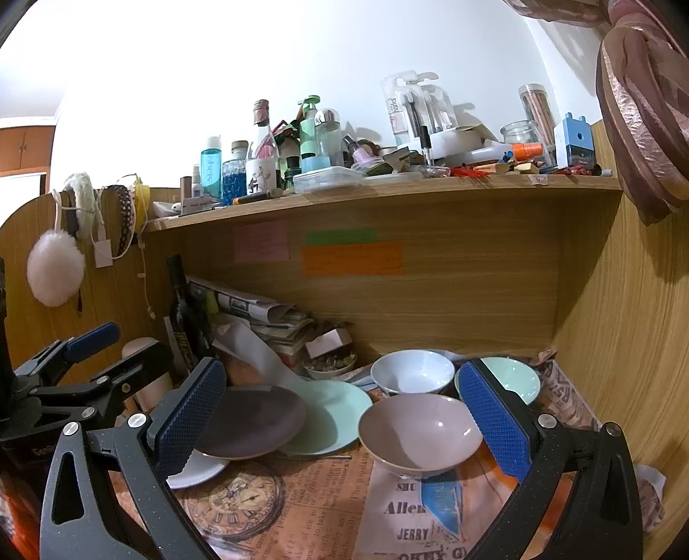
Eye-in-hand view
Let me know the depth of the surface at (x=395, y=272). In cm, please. 52.2
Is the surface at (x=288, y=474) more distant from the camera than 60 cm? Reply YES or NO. NO
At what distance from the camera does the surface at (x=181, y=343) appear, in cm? 41.1
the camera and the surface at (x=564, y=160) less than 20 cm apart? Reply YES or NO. NO
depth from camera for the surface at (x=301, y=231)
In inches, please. 22.1
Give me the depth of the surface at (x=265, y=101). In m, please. 0.351
